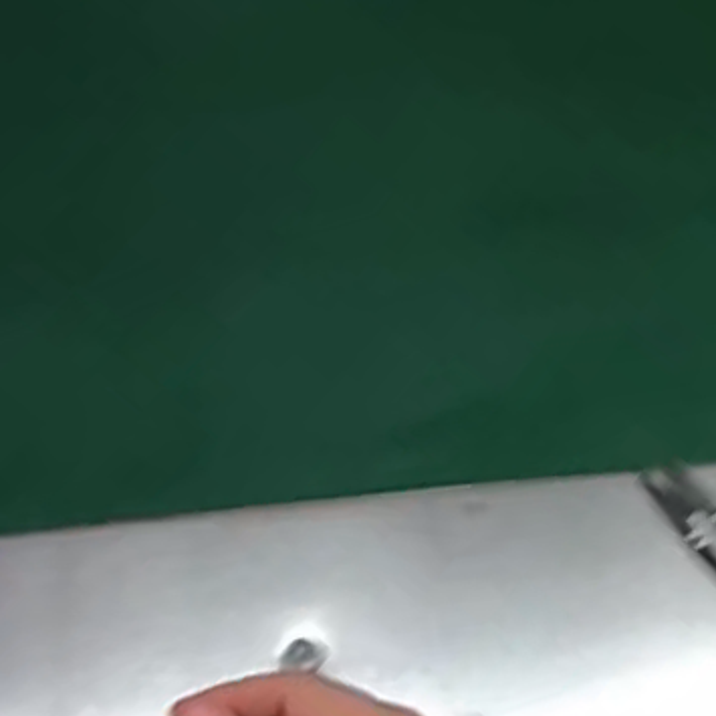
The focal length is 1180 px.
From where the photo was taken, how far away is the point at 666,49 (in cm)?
79.3

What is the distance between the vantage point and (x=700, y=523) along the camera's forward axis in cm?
48.2

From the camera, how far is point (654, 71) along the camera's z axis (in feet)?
2.616

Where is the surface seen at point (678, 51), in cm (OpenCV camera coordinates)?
(22.4, -21.5, 79.0)

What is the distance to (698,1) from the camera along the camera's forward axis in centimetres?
78.7

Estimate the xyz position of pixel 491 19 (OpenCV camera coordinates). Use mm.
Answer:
(94, -242, 817)

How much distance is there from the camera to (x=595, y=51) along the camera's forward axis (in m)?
0.810

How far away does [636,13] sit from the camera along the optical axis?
80.0cm

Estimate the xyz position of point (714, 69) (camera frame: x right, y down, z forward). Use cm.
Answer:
(24.9, -20.2, 78.5)

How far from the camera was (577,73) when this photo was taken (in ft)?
2.657

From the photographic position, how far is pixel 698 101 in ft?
2.590

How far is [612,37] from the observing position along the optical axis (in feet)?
2.643
